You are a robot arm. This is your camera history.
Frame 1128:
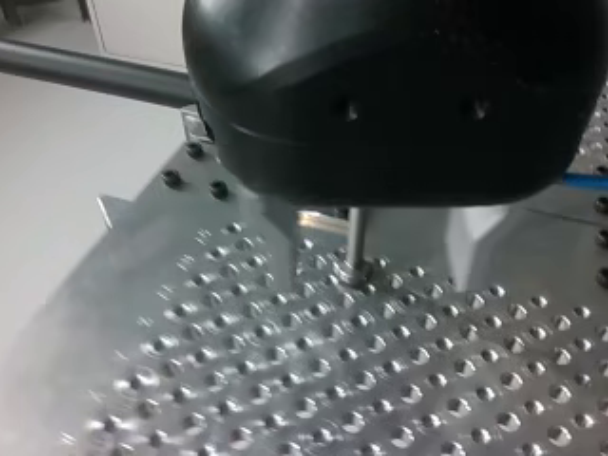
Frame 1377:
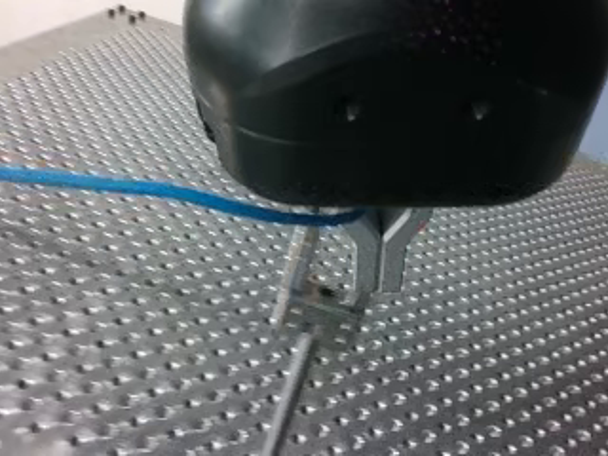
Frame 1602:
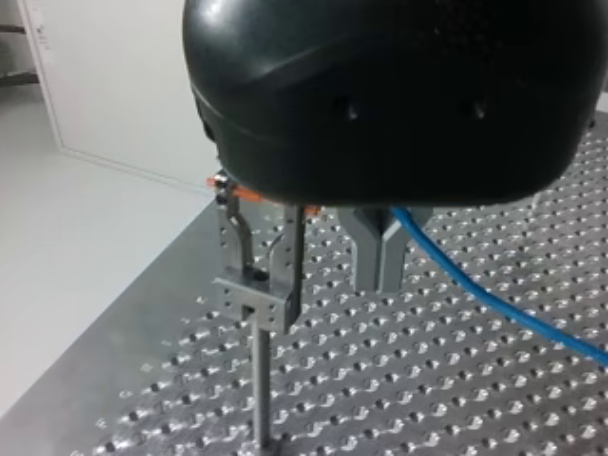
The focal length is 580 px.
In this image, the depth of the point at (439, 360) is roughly 1.2ft.
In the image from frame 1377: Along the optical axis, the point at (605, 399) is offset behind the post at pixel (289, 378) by 0.5ft.
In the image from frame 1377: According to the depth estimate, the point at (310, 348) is 0.8ft from the camera.
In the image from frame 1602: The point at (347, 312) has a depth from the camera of 1.3ft.
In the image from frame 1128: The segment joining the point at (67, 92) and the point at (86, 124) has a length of 0.7ft.
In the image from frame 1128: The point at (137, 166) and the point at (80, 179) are 0.5ft apart.
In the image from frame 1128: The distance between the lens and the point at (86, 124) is 5.5ft.
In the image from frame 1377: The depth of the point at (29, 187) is 1.4ft.
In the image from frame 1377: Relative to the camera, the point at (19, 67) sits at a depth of 2.0ft.
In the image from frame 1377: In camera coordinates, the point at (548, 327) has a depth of 1.4ft.
